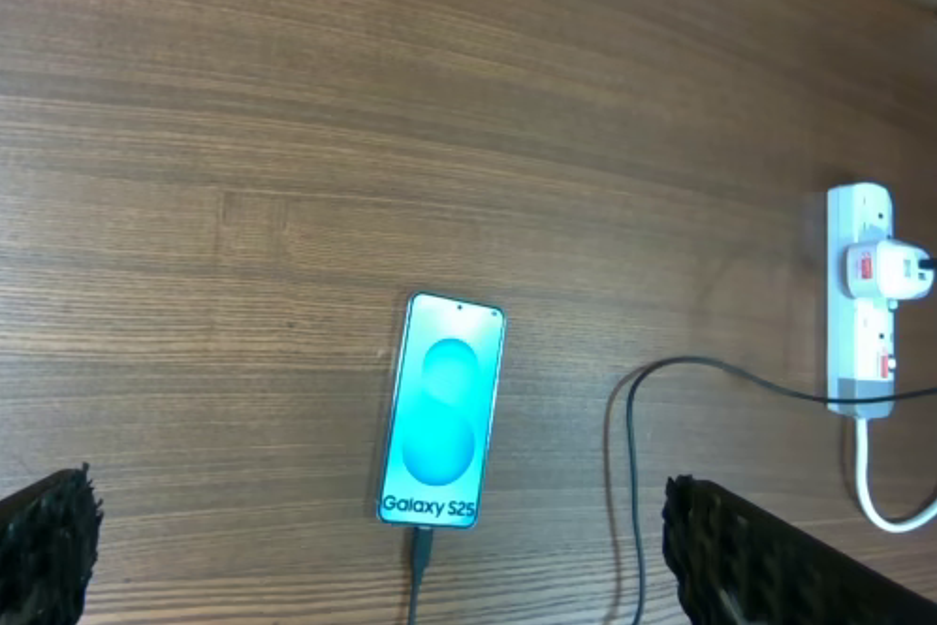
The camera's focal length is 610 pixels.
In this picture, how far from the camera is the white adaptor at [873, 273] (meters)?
0.499 m
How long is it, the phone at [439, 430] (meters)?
0.144 m
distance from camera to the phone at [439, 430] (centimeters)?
39.3 cm
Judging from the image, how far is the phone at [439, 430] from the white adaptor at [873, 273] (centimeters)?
39.6 cm
